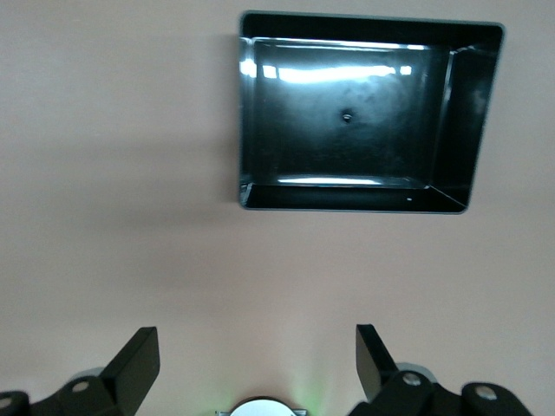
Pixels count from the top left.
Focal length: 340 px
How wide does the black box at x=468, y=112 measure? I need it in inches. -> roughly 13.4 inches
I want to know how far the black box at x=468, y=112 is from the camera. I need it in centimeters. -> roughly 47.1 centimeters
